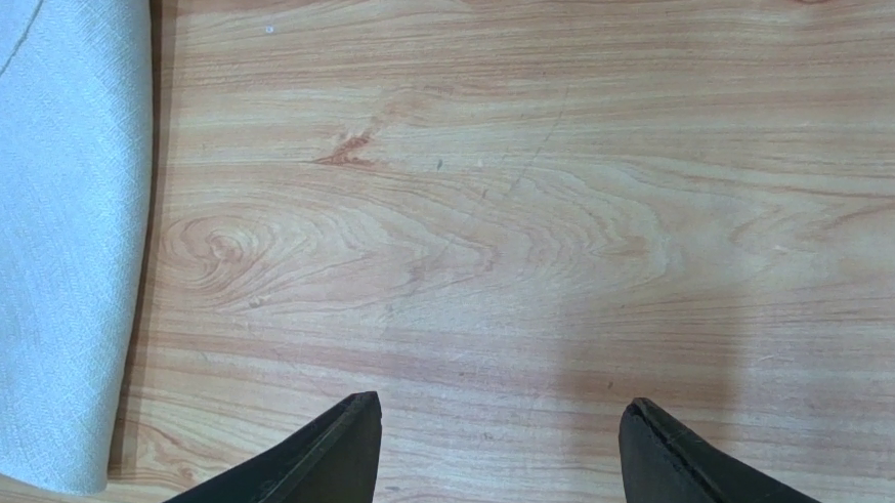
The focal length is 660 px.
How far forward until the jaws are level with the large beige woven napkin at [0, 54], in centimetres? 19.7 centimetres more.
Sideways, where's the large beige woven napkin compared to the fingertips, in centimetres? Best guess: 22.0 centimetres to the left.
